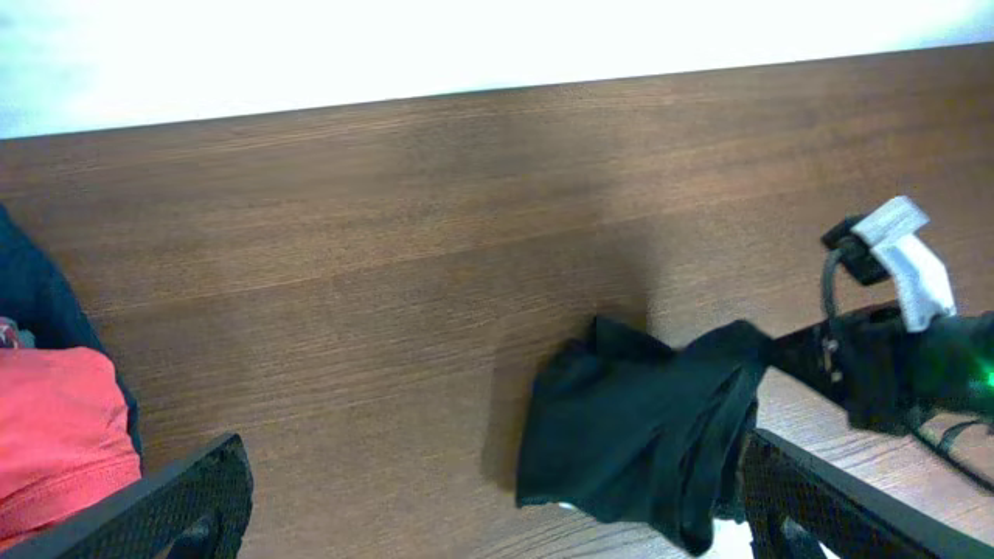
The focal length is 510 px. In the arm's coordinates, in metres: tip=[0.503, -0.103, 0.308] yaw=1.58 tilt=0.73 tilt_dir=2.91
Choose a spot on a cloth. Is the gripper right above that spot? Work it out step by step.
Cloth: at (67, 449)
Where the gripper would land: (410, 420)
Gap right in the image ≈ -0.184 m
Gap up in the image ≈ -0.015 m
Image right, in the arm's axes = (cos(yaw), sin(yaw)) = (cos(1.58), sin(1.58)) = (-0.009, 1.000)
Image up, in the arm's axes = (-sin(yaw), cos(yaw)) = (-1.000, -0.009)
Move = gap right × image right + gap up × image up = -0.184 × (-0.009, 1.000) + (-0.015) × (-1.000, -0.009) = (0.017, -0.184) m
New position = tip + move = (0.503, -0.103) + (0.017, -0.184) = (0.520, -0.287) m
Length of the move = √(0.017² + (-0.184)²) = 0.185 m
Lined up (within 0.02 m)? 0.185 ≥ 0.02, so no
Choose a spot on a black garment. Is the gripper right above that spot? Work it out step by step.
Black garment: at (643, 409)
Where the gripper would land: (410, 420)
Gap right in the image ≈ 0.175 m
Gap up in the image ≈ 0.010 m
Image right, in the arm's axes = (cos(yaw), sin(yaw)) = (cos(1.58), sin(1.58)) = (-0.009, 1.000)
Image up, in the arm's axes = (-sin(yaw), cos(yaw)) = (-1.000, -0.009)
Move = gap right × image right + gap up × image up = 0.175 × (-0.009, 1.000) + 0.010 × (-1.000, -0.009) = (-0.012, 0.175) m
New position = tip + move = (0.503, -0.103) + (-0.012, 0.175) = (0.491, 0.072) m
Length of the move = √((-0.012)² + 0.175²) = 0.175 m
Lined up (within 0.02 m)? 0.175 ≥ 0.02, so no
